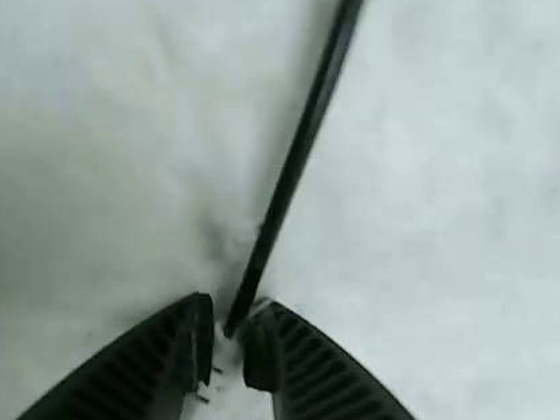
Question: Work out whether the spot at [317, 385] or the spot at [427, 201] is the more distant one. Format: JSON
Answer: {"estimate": "spot at [427, 201]"}

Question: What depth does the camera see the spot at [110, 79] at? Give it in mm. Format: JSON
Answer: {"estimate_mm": 116}

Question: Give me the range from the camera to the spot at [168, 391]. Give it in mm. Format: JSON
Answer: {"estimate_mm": 107}

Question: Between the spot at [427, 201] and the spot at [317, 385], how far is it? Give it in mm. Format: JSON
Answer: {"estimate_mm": 50}

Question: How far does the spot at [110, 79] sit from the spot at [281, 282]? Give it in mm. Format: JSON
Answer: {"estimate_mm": 59}

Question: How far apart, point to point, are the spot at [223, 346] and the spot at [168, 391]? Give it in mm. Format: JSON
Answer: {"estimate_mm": 38}

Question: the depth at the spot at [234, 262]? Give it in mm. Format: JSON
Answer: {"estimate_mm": 137}

